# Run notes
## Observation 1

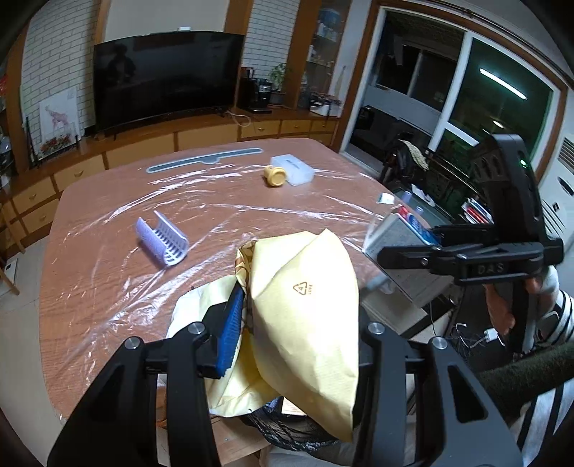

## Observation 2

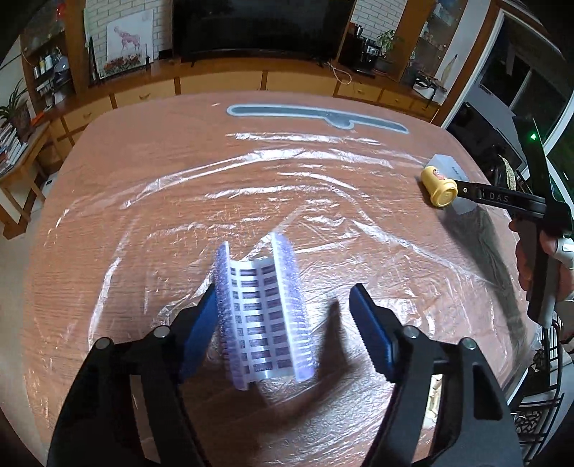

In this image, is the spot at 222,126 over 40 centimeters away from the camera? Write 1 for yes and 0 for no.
0
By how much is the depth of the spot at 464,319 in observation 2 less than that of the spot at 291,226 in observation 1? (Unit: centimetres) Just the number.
18.7
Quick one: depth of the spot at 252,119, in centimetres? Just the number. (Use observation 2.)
21.7
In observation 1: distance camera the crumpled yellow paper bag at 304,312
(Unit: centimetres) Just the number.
7.3
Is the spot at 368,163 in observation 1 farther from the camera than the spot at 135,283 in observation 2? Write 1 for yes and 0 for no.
1
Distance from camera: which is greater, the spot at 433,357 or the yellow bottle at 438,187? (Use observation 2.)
yellow bottle at 438,187
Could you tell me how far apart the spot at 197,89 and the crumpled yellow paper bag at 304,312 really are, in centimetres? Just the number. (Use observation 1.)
194.8
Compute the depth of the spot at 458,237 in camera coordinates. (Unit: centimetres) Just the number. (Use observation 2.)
18.5
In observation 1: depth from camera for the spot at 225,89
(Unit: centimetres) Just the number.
156.5
